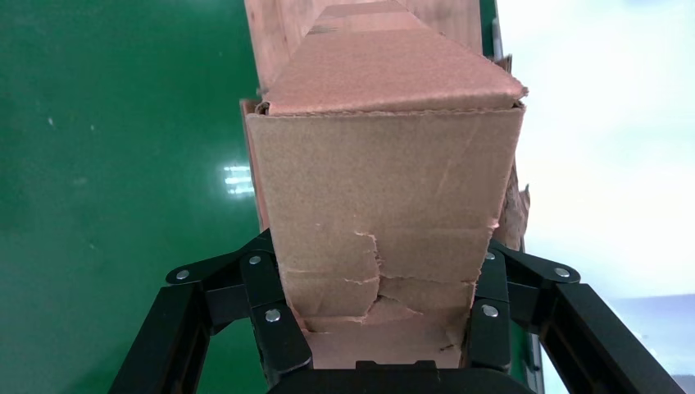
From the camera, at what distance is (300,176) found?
0.08m

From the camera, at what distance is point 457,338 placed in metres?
0.11

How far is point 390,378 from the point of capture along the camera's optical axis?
7.2 cm

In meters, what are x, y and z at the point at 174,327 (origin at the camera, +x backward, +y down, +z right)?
(-0.091, 0.032, -0.045)

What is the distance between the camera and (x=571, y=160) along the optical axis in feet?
1.70

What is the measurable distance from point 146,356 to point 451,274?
0.08 m

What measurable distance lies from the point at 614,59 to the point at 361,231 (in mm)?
569

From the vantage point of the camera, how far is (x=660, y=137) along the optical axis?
0.49 meters

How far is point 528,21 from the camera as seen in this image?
0.49m

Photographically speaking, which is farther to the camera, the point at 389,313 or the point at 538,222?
the point at 538,222

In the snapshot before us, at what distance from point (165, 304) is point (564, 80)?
570 mm

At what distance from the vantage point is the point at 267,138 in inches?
2.82

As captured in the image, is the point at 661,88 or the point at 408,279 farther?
the point at 661,88

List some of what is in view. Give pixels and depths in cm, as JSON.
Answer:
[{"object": "creased box", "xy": [385, 181], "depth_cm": 7.7}]

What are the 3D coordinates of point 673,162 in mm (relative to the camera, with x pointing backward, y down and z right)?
(-491, -53, 452)

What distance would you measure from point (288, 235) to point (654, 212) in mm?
622

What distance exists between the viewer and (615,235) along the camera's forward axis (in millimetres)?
527
